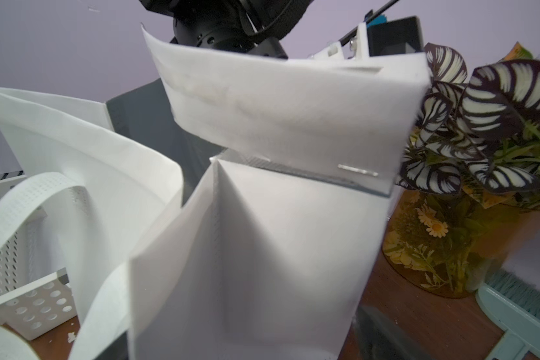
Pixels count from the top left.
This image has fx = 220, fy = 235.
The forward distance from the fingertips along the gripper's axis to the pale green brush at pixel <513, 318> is 0.134 m.
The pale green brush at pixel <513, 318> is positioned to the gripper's right.
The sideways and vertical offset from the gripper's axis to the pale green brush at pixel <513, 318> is 0.349 m to the right and 0.182 m down.
